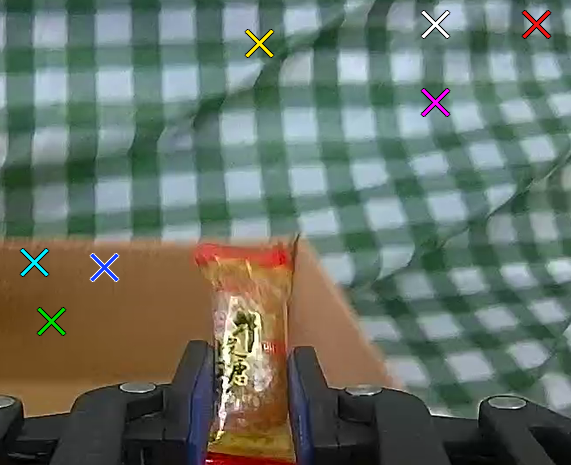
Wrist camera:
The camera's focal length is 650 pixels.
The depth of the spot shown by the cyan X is 364 mm.
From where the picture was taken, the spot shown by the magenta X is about 666 mm away.
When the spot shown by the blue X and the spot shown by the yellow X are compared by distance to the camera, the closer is the spot shown by the blue X.
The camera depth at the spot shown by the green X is 385 mm.
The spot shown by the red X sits 702 mm from the camera.
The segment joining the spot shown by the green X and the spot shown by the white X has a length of 503 mm.
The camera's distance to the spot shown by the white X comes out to 666 mm.
